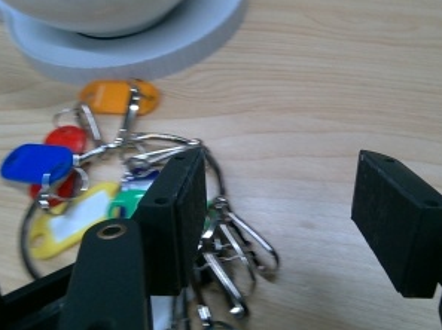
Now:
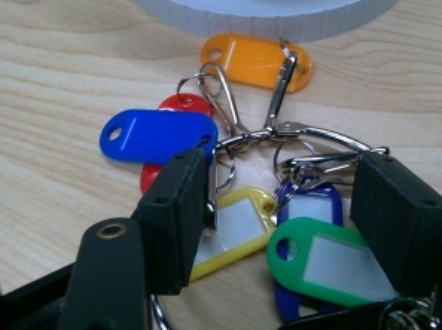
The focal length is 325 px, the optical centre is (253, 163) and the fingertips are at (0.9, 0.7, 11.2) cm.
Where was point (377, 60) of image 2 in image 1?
[209, 82]
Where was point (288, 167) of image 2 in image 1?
[127, 164]
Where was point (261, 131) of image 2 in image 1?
[113, 142]
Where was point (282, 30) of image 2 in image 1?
[136, 73]
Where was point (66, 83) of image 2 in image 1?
out of view
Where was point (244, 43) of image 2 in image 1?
[110, 86]
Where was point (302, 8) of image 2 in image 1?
[145, 55]
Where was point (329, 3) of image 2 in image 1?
[164, 50]
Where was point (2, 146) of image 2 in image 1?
out of view
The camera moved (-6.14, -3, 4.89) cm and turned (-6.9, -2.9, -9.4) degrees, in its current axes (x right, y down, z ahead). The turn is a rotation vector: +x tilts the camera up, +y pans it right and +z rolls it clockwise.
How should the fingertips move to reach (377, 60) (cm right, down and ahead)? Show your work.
Match in image 1: (209, 82)
Lens distortion: small
Without the rotation = (209, 82) rotated by (6.9, 2.9, 9.4) degrees = (242, 35)
Disparity in x = 242 - 377 = -135 px
Pixels from centre = 242 - 253 = -11 px
Depth = (focal length * move right - pixels from centre * move ahead) / disparity = (325 * (-6.14) - (-11) * 4.89) / (-135) = (-1995.5 - (-53.79)) / (-135) = -1941.71 / (-135) = 14.4 cm
Right of the camera = (x - centre x) * depth / focal length = (377 - 253) * 14.4 / 325 = 5.5 cm
Down from the camera = (y - centre y) * depth / focal length = (60 - 163) * 14.4 / 325 = -4.6 cm
From the fingertips = (right, down, depth) - fingertips = (5.5, -4.6, 14.4) - (0.9, 0.7, 11.2) = (4.6, -5.3, 3.2) cm
Between the fingers? no
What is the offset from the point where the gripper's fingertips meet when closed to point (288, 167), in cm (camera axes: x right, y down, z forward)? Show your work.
Match in image 1: (127, 164)
Lens distortion: small
Without the rotation = (127, 164) rotated by (6.9, 2.9, 9.4) degrees = (149, 106)
Disparity in x = 149 - 288 = -139 px
Pixels from centre = 149 - 253 = -104 px
Depth = (focal length * move right - pixels from centre * move ahead) / disparity = (325 * (-6.14) - (-104) * 4.89) / (-139) = (-1995.5 - (-508.56)) / (-139) = -1486.94 / (-139) = 10.7 cm
Right of the camera = (x - centre x) * depth / focal length = (288 - 253) * 10.7 / 325 = 1.2 cm
Down from the camera = (y - centre y) * depth / focal length = (167 - 163) * 10.7 / 325 = 0.1 cm
From the fingertips = (right, down, depth) - fingertips = (1.2, 0.1, 10.7) - (0.9, 0.7, 11.2) = (0.3, -0.6, -0.5) cm
Between the fingers? yes
